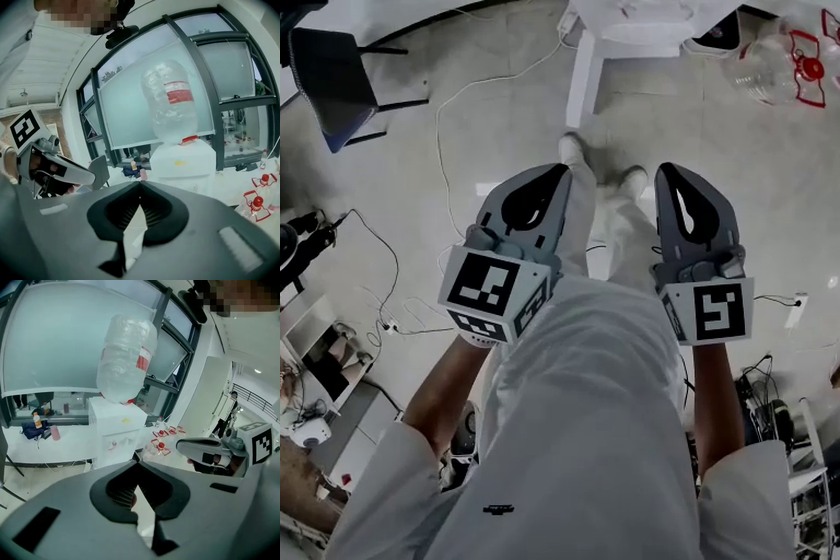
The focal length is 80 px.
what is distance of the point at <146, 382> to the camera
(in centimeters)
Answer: 103
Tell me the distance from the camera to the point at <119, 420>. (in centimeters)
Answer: 38
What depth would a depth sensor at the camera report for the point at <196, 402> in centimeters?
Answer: 122
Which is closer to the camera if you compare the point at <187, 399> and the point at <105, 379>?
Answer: point at <105, 379>
